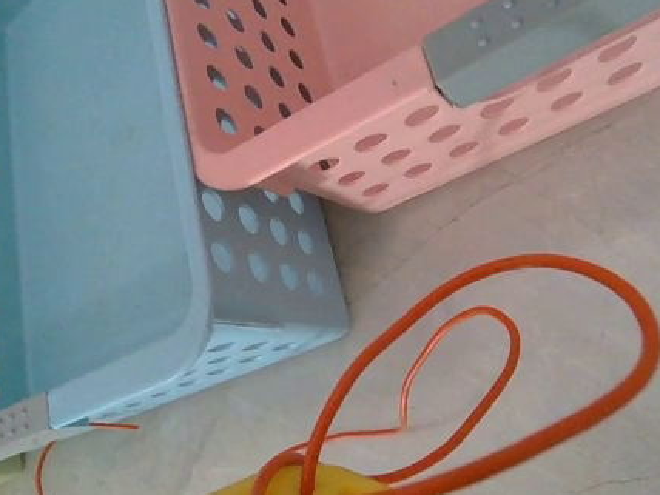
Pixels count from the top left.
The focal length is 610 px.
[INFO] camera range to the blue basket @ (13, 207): 0.34m
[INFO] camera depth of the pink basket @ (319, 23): 0.24m
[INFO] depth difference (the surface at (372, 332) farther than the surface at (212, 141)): 0.05m
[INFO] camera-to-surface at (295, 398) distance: 0.22m
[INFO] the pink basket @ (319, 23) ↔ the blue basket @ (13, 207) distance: 0.21m
